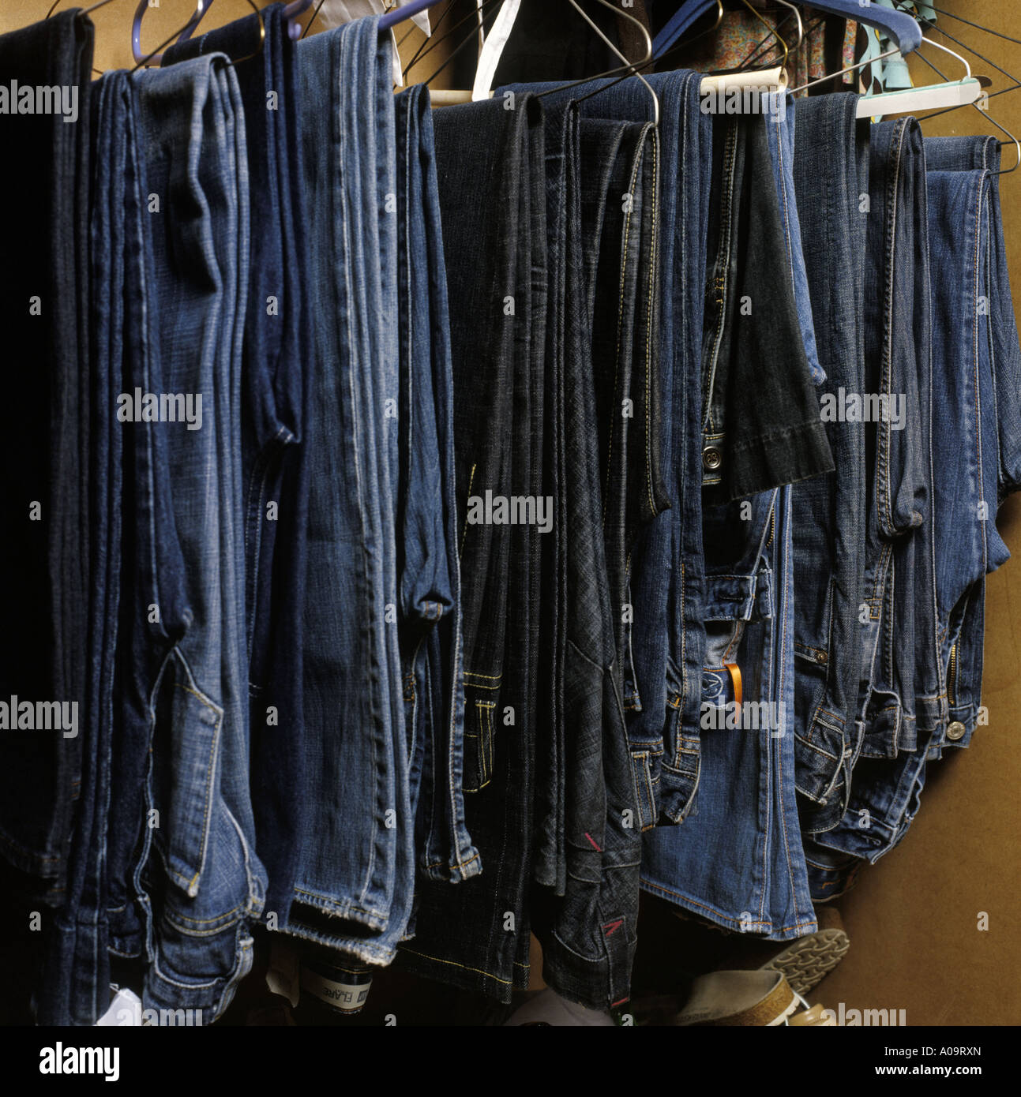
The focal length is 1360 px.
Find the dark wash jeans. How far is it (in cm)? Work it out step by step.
Position in the image: (104, 474)
Edge pixels: (78, 1020), (118, 73)
Size in pixels = sqrt((118 - 78)^2 + (1020 - 73)^2) = 948 px
Physical size: about 52.2 cm
Distance = focal length * physical size / size in pixels = 1360 * 52.2 / 948 = 74.9 cm
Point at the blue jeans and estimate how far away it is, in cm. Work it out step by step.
Position in the image: (190, 562)
Edge pixels: (190, 1003), (197, 61)
Size in pixels = sqrt((197 - 190)^2 + (1003 - 61)^2) = 942 px
Physical size: about 51.8 cm
Distance = focal length * physical size / size in pixels = 1360 * 51.8 / 942 = 74.8 cm
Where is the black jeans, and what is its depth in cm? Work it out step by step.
Position in the image: (491, 550)
Edge pixels: (484, 990), (497, 102)
Size in pixels = sqrt((497 - 484)^2 + (990 - 102)^2) = 888 px
Physical size: about 57.3 cm
Distance = focal length * physical size / size in pixels = 1360 * 57.3 / 888 = 87.8 cm
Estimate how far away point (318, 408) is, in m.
0.80
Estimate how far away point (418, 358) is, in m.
0.83
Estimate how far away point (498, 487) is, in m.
0.87
